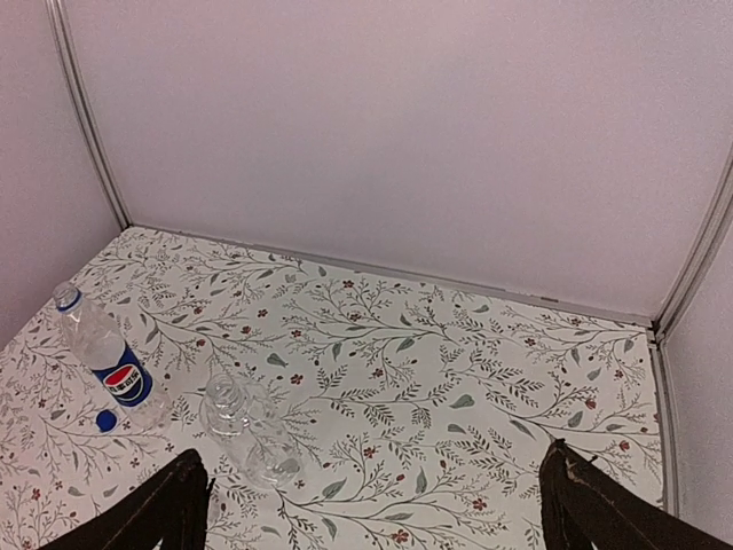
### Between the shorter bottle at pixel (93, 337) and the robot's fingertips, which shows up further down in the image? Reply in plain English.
The robot's fingertips are further down in the image.

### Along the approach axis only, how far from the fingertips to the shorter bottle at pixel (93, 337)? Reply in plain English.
Measured along the approach axis, the fingertips are short of the shorter bottle at pixel (93, 337) by 0.205 m.

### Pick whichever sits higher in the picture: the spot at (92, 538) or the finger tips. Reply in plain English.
The finger tips are higher in the picture.

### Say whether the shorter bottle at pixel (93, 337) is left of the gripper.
Yes

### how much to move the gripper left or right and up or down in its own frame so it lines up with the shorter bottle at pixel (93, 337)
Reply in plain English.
The sideways and vertical offset from the gripper's axis to the shorter bottle at pixel (93, 337) is 0.279 m left and 0.110 m down.

